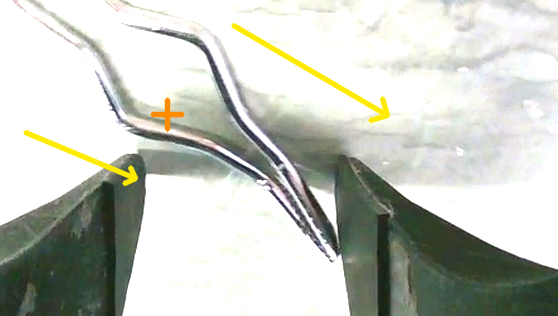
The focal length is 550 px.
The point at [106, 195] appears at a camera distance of 120 millimeters.
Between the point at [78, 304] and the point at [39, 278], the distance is 20 millimeters.
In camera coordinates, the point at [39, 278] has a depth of 81 millimeters.
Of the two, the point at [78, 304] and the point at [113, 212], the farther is the point at [113, 212].
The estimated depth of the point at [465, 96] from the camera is 137 millimeters.
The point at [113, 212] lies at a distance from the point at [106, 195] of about 5 millimeters.
